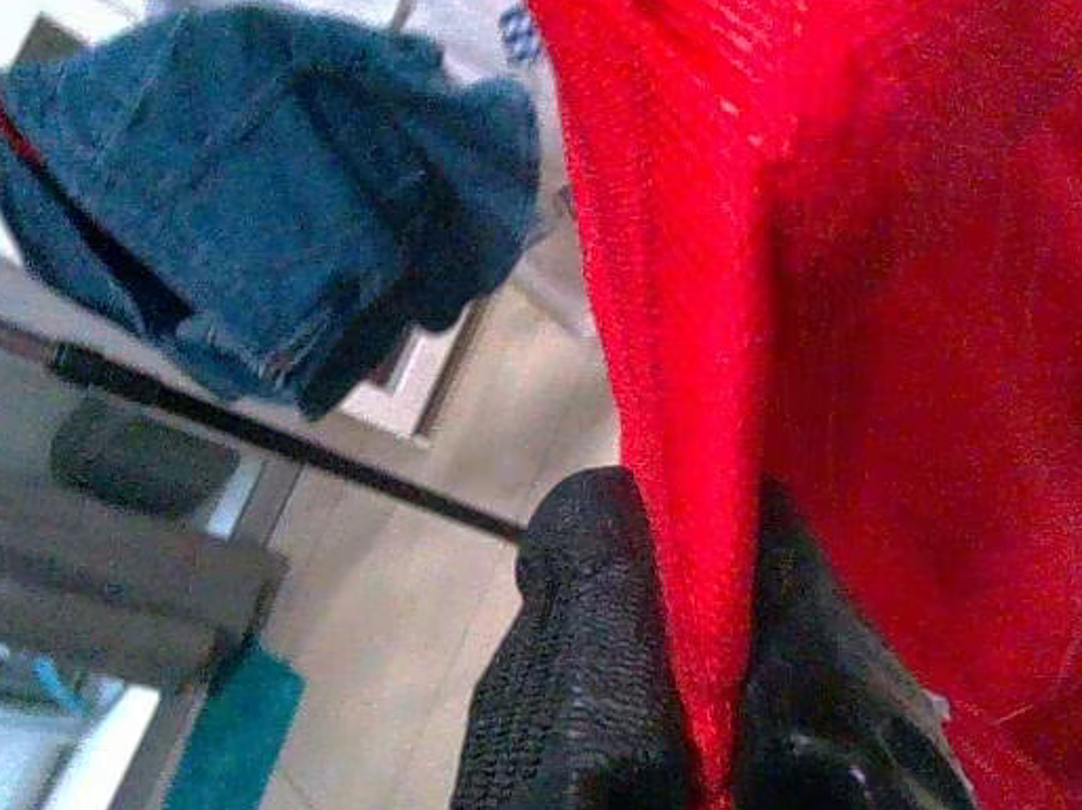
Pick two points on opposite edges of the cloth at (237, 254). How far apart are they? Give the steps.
Real size ≈ 28.4 cm
Edge pixels: (208, 386), (292, 13)
Size in pixels = √((292 − 208)² + (386 − 13)²) = 382 px
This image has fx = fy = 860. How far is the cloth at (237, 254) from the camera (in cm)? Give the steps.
Distance = focal length × real size / size in pixels = 860 × 28.4 / 382 = 63.9 cm
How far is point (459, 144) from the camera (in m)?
0.60
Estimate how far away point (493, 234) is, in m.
0.69
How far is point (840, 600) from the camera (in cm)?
6.3
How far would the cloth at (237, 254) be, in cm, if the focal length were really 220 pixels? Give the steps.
Distance = focal length × real size / size in pixels = 220 × 28.4 / 382 = 16.4 cm
